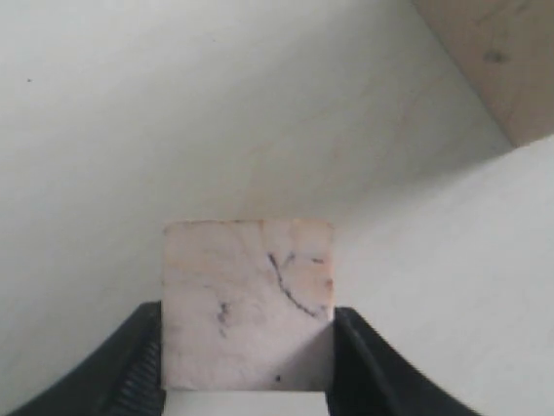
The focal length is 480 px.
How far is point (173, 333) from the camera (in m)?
0.108
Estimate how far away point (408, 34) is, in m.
0.174
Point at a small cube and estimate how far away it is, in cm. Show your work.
Pixel: (247, 300)
Edge pixels: (163, 305), (333, 305)
Span in pixels = 333 - 163 = 170 px
Actual span ≈ 3.8 cm
Distance from the camera = focal length × actual span / span in pixels = 480 × 3.8 / 170 = 10.7 cm
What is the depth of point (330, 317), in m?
0.109
